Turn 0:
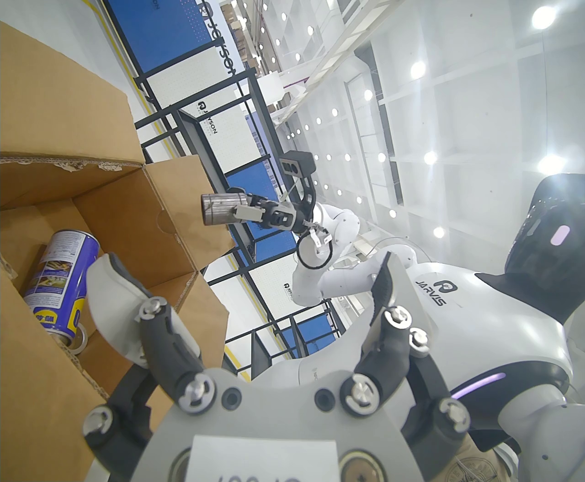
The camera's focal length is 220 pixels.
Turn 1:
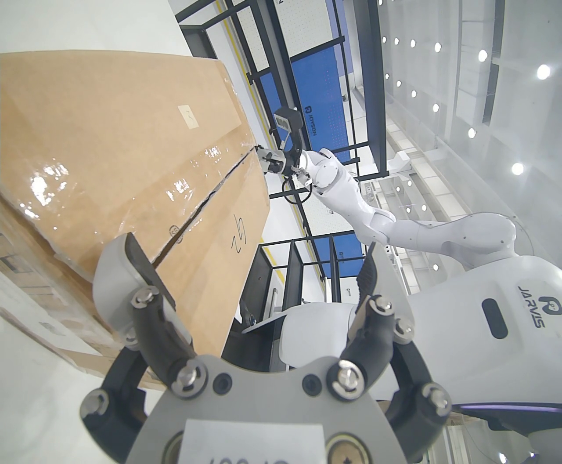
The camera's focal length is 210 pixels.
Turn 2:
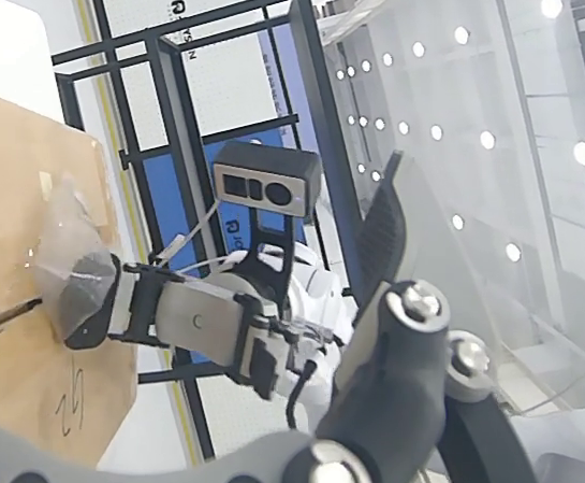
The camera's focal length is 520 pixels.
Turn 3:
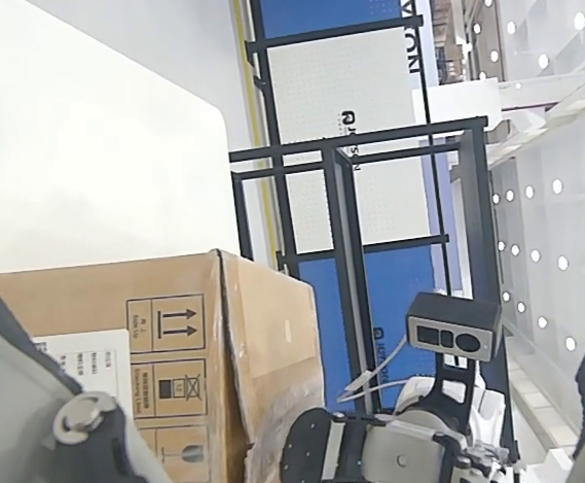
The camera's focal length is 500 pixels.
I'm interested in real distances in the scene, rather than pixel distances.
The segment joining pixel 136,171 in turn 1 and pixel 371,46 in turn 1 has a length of three feet.
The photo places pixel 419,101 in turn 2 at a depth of twenty-two feet.
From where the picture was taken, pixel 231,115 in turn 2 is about ten feet away.
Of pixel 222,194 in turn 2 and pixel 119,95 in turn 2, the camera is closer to pixel 222,194 in turn 2.
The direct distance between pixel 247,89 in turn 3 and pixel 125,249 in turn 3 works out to nine feet.
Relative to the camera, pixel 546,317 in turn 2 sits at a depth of nineteen feet.
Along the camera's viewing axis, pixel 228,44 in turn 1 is seven feet out.
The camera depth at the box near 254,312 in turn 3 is one foot.
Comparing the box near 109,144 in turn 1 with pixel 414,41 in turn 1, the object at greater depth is pixel 414,41 in turn 1.
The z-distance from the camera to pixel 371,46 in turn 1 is two feet.
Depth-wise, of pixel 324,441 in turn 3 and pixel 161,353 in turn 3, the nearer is pixel 161,353 in turn 3.
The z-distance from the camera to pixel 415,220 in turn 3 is ten feet.
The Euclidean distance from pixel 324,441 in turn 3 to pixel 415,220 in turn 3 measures ten feet.
